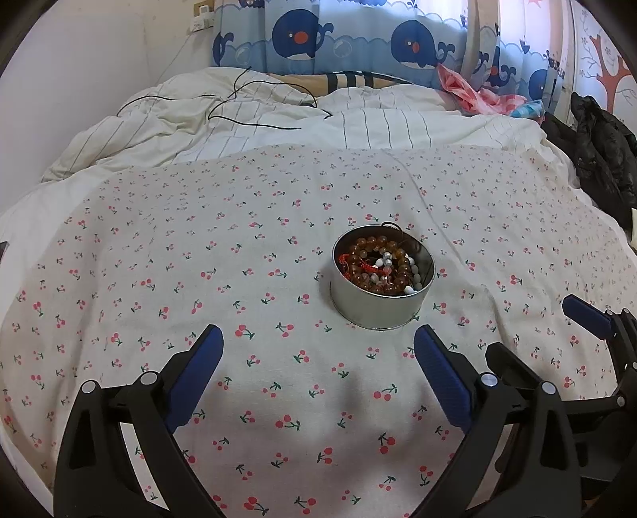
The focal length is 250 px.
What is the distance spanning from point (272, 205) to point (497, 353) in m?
0.308

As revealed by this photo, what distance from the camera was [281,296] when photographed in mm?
234

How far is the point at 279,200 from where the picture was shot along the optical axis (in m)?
0.342

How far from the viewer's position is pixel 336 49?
682 millimetres

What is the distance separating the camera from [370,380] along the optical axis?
0.561 feet

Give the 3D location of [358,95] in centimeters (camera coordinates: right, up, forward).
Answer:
(14.4, 55.9, 69.3)

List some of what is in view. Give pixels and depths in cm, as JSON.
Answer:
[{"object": "cherry sheet", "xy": [199, 259], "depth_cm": 25.9}]

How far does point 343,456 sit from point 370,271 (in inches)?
6.50

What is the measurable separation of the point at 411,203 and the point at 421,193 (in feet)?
0.116

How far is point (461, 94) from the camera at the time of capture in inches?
24.46

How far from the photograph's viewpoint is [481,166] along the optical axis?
1.325ft

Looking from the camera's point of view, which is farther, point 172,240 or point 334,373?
point 172,240

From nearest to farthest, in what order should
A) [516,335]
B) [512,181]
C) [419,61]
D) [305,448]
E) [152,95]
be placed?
[305,448] < [516,335] < [512,181] < [152,95] < [419,61]

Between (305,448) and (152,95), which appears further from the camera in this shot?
(152,95)

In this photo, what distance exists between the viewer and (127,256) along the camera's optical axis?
270 millimetres

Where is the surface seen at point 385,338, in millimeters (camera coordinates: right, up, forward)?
(59, -67, 199)

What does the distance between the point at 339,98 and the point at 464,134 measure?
0.420 m

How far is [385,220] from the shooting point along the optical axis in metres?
0.321
